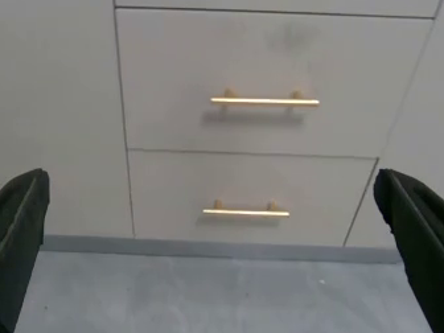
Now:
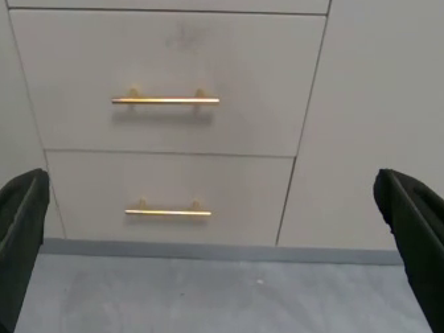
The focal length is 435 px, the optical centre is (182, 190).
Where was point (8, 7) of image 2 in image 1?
[115, 6]
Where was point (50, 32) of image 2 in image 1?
[155, 32]
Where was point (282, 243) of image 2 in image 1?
[349, 244]
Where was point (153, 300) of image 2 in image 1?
[219, 300]
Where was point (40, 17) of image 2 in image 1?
[147, 17]
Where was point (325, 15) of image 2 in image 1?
[433, 18]
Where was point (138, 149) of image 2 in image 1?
[223, 150]
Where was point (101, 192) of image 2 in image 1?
[178, 192]
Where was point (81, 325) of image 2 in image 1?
[150, 325]
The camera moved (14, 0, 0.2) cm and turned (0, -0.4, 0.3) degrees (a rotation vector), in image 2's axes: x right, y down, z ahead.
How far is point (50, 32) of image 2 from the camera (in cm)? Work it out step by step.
In image 1: (155, 32)
Lens distortion: small
With the camera's turn undone = (155, 32) rotated by (0, 0.4, -0.3) degrees = (157, 32)
Shift in x = 157 - 50 = 107 px
Pixels from centre = 157 - 182 = -25 px
Depth = (focal length * move right - pixels from centre * move ahead) / shift = (435 * 14 - (-25) * 0.2) / 107 = (6090 - (-5)) / 107 = 6095 / 107 = 57.0 cm
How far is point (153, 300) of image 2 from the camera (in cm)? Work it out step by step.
In image 1: (219, 300)
Lens distortion: small
With the camera's turn undone = (219, 300) rotated by (0, 0.4, -0.3) degrees = (223, 300)
Shift in x = 223 - 153 = 70 px
Pixels from centre = 223 - 182 = 41 px
Depth = (focal length * move right - pixels from centre * move ahead) / shift = (435 * 14 - 41 * 0.2) / 70 = (6090 - 8.2) / 70 = 6081.8 / 70 = 86.9 cm
